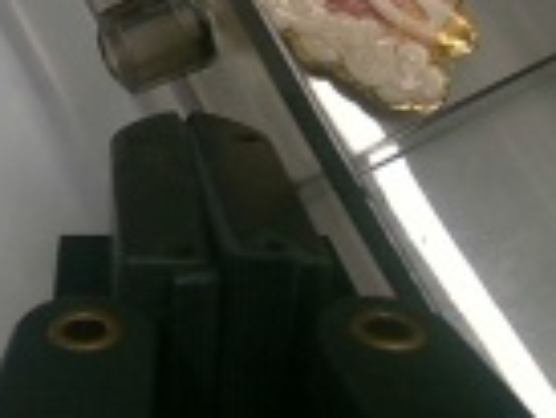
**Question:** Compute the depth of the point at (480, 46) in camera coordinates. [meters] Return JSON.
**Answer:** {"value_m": 0.134}

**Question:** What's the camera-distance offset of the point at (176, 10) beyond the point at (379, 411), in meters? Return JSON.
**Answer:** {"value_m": 0.035}

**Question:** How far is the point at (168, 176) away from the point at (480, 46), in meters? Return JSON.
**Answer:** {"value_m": 0.067}

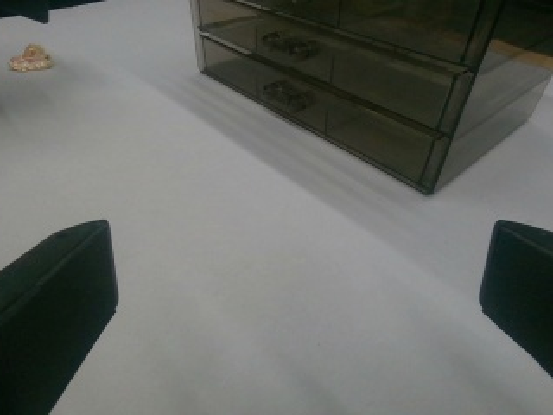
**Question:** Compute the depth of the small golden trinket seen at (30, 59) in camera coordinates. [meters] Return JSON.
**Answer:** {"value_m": 0.341}

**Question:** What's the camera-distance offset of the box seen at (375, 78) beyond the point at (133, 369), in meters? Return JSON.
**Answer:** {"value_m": 0.069}

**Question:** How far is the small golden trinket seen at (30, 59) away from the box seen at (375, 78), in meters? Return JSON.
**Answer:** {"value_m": 0.324}

